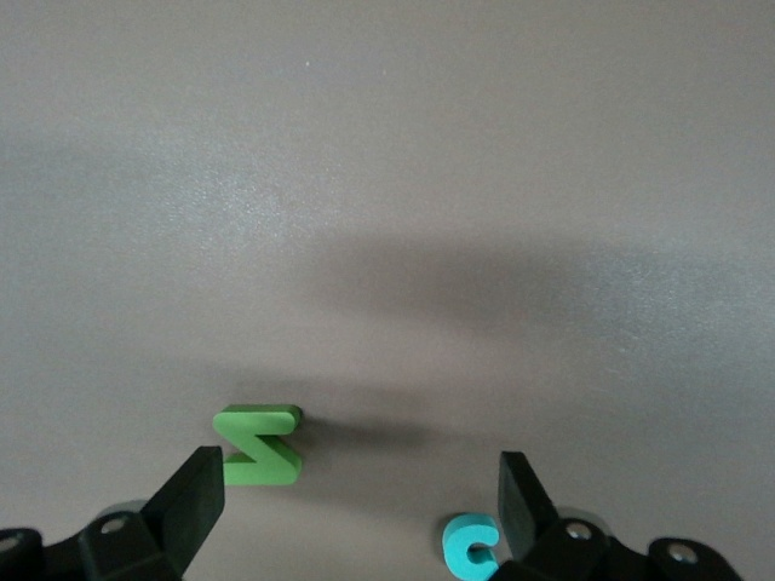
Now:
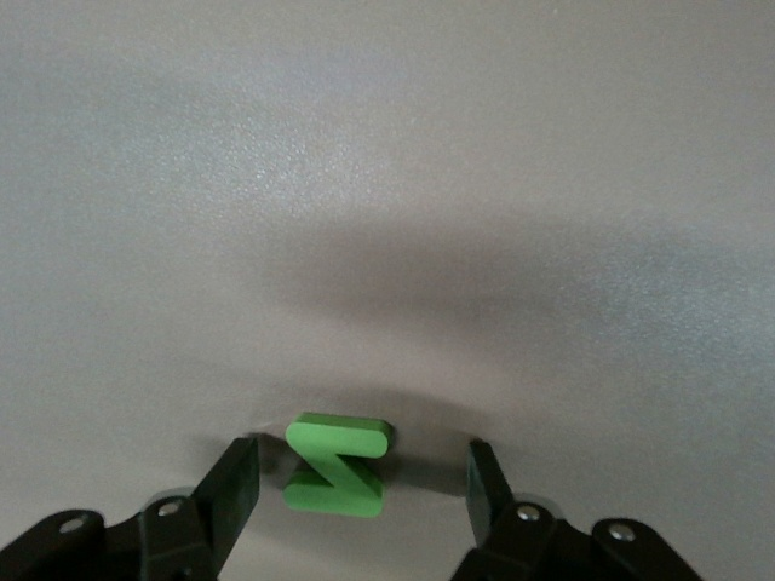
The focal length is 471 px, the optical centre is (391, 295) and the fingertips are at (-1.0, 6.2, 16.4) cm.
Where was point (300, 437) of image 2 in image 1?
[224, 424]
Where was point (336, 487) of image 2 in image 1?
[258, 462]
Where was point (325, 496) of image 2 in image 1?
[250, 471]
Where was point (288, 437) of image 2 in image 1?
[215, 424]
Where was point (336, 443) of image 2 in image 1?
[254, 426]
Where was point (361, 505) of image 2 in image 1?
[281, 475]
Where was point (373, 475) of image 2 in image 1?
[289, 449]
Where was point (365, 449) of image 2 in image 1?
[277, 428]
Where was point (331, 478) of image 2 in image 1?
[253, 456]
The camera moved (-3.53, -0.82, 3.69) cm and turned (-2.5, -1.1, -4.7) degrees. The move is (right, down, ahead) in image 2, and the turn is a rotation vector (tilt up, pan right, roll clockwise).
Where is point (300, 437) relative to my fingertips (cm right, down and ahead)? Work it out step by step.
Match in image 1: (224, 424)
Lens distortion: small
Corrected for the turn = (224, 424) rotated by (2.5, 1.1, 4.7) degrees = (227, 388)
Parallax in x = 227 - 300 = -73 px
Pixels from centre = 227 - 391 = -164 px
Depth = (focal length · move right - pixels from centre · move ahead) / parallax = (471 · (-3.53) - (-164) · 3.69) / (-73) = (-1662.63 - (-605.16)) / (-73) = -1057.47 / (-73) = 14.5 cm
Right of the camera = (x - centre x) · depth / focal length = (300 - 391) · 14.5 / 471 = -2.8 cm
Down from the camera = (y - centre y) · depth / focal length = (437 - 295) · 14.5 / 471 = 4.4 cm
Offset = (right, down, depth) - fingertips = (-2.8, 4.4, 14.5) - (-1.0, 6.2, 16.4) = (-1.8, -1.8, -1.9) cm
Is that point where the fingertips would close? no
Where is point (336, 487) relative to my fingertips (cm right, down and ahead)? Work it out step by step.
Match in image 1: (258, 462)
Lens distortion: small
Corrected for the turn = (258, 462) rotated by (2.5, 1.1, 4.7) degrees = (257, 428)
Parallax in x = 257 - 336 = -79 px
Pixels from centre = 257 - 391 = -134 px
Depth = (focal length · move right - pixels from centre · move ahead) / parallax = (471 · (-3.53) - (-134) · 3.69) / (-79) = (-1662.63 - (-494.46)) / (-79) = -1168.17 / (-79) = 14.8 cm
Right of the camera = (x - centre x) · depth / focal length = (336 - 391) · 14.8 / 471 = -1.7 cm
Down from the camera = (y - centre y) · depth / focal length = (487 - 295) · 14.8 / 471 = 6.0 cm
Offset = (right, down, depth) - fingertips = (-1.7, 6.0, 14.8) - (-1.0, 6.2, 16.4) = (-0.7, -0.2, -1.6) cm
Is that point where the fingertips would close? yes
